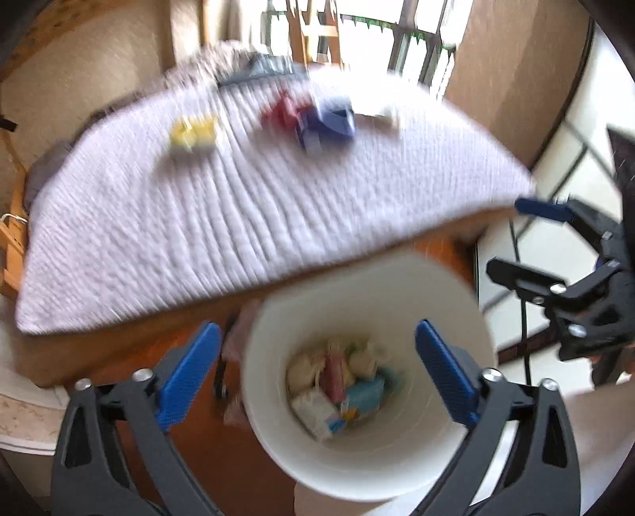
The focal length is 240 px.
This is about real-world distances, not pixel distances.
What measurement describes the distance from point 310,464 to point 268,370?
0.388 feet

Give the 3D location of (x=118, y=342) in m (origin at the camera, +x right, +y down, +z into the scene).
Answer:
(-0.111, 0.047, 0.099)

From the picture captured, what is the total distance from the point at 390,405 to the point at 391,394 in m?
0.020

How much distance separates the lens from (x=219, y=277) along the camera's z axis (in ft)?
0.388

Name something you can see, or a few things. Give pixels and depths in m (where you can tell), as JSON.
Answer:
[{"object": "yellow wrapper", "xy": [193, 135], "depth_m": 0.175}, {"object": "white bin", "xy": [369, 449]}, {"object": "bed", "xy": [278, 206], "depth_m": 0.148}]

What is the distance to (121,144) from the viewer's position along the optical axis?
0.207 m

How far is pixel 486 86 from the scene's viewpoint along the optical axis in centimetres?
71.1

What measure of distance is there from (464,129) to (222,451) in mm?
993

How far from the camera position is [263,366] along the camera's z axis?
0.207 m

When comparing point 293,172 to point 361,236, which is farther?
point 293,172

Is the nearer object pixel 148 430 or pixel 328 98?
pixel 148 430

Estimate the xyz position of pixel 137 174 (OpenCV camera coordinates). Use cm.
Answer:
(-15.8, -7.5, 16.7)

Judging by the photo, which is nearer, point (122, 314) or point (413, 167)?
point (122, 314)

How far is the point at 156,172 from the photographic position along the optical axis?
0.551 feet

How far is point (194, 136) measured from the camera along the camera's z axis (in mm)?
176

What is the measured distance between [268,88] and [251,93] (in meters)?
0.030

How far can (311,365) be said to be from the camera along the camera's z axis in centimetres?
29.4

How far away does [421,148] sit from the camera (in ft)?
0.696
